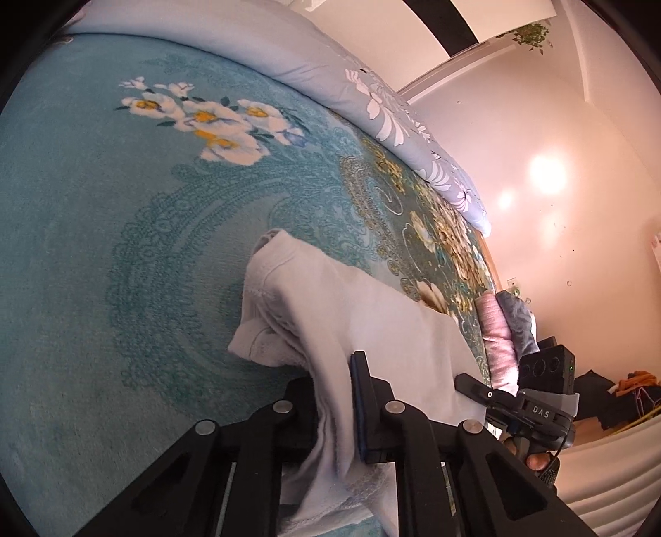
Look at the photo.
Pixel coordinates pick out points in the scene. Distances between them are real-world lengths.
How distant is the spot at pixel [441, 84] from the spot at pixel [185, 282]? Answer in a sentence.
distance from the spot at pixel [185, 282] to the spot at pixel [441, 84] is roughly 378.6 cm
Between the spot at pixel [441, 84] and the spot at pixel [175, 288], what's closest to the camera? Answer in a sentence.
Of the spot at pixel [175, 288] and the spot at pixel [441, 84], the one nearer the lens is the spot at pixel [175, 288].
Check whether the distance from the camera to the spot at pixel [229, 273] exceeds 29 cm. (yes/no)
no
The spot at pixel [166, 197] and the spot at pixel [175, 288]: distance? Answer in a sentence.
The distance separating the spot at pixel [166, 197] and the spot at pixel [175, 288] is roughly 6.9 cm.
